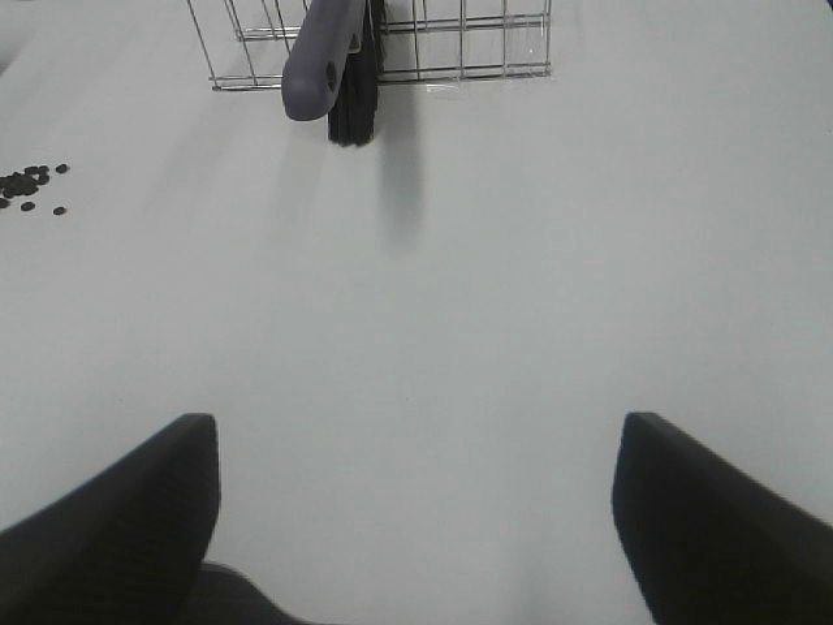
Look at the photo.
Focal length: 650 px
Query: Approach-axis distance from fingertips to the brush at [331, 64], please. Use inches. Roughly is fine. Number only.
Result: 11
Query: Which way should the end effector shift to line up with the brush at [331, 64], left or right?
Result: left
